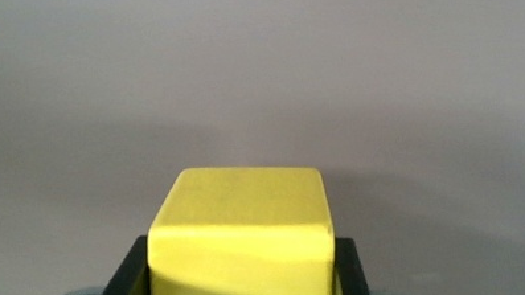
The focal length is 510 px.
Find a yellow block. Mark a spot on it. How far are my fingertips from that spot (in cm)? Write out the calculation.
Where the fingertips would meet: pixel (248, 266), depth ≈ 16.4 cm
Yellow block: pixel (242, 237), depth ≈ 13.2 cm
Ahead = object depth - fingertip depth = 13.2 - 16.4 = -3.2 cm
Right of the fingertips ≈ 0.1 cm
Down from the fingertips ≈ -1.9 cm
Total distance = sqrt(ahead^2 + right^2 + down^2) = sqrt((-3.2)^2 + 0.1^2 + (-1.9)^2) = 3.7 cm
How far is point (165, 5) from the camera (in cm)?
26.5
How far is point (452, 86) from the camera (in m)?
0.257
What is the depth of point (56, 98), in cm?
27.7
